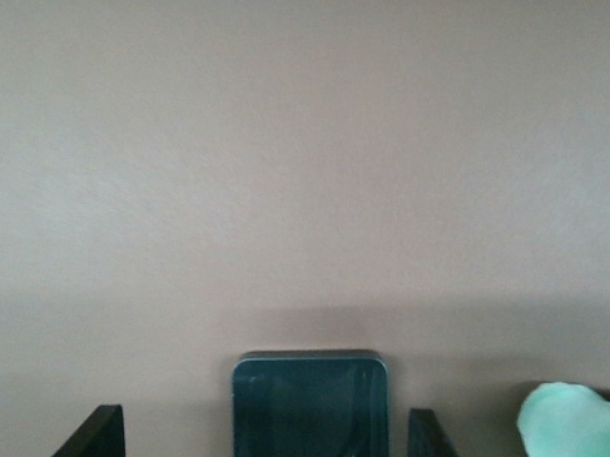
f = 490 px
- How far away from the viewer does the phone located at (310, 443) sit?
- 22.2cm
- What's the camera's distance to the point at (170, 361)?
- 23.8cm
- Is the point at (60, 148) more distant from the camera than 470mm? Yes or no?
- No
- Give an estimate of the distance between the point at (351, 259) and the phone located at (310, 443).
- 8.9cm
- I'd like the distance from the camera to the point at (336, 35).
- 24.4cm
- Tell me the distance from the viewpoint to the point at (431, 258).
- 23.8cm
